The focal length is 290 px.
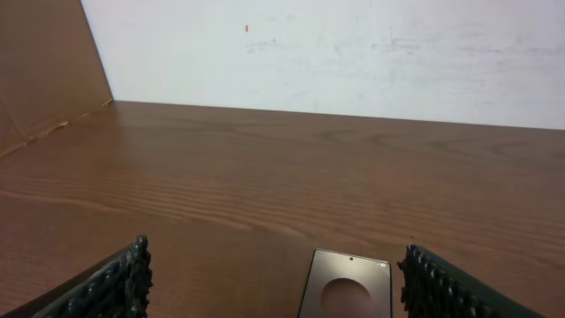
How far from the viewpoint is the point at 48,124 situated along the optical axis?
0.547m

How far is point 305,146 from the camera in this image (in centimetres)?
49.5

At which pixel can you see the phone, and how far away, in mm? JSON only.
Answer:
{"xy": [347, 283], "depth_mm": 271}

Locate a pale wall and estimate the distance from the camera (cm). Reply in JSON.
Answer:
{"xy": [354, 53], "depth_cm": 54.1}

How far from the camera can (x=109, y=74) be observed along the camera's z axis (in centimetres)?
66.1

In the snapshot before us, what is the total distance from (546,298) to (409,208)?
0.145 metres

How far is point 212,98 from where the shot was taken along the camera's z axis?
642 millimetres

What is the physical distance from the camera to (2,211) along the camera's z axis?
0.357 meters

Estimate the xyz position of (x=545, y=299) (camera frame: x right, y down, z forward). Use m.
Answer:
(0.234, 0.126, 0.256)

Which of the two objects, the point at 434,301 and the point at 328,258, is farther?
the point at 328,258

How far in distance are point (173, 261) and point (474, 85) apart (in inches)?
22.89

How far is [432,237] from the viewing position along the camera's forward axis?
1.049 feet

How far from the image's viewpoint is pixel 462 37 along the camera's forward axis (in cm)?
49.7

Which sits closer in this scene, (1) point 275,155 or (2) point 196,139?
(1) point 275,155

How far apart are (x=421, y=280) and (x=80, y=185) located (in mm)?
459

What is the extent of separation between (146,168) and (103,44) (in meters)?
0.373

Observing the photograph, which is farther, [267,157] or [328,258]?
[267,157]

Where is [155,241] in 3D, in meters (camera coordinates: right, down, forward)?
(-0.143, 0.091, 0.316)

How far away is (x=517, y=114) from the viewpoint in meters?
0.549
